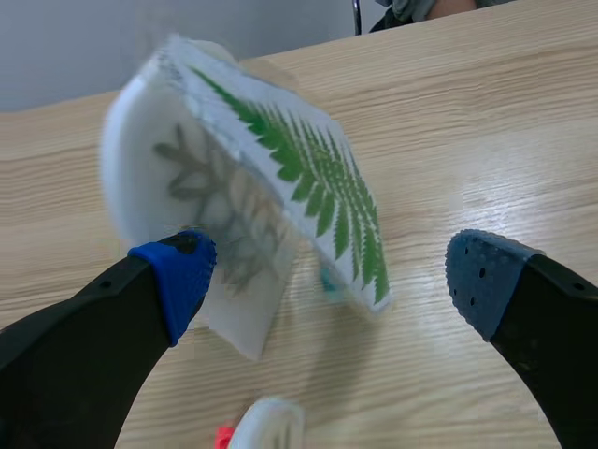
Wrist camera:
Which is closer to where the photo was taken from, the spot at pixel (104,104) or the spot at pixel (501,360)? The spot at pixel (501,360)
Depth reading at the spot at pixel (71,115)? A rough figure will do. 38 cm
distance the spot at pixel (136,210) and the spot at pixel (71,115)
A rough figure will do. 34 cm
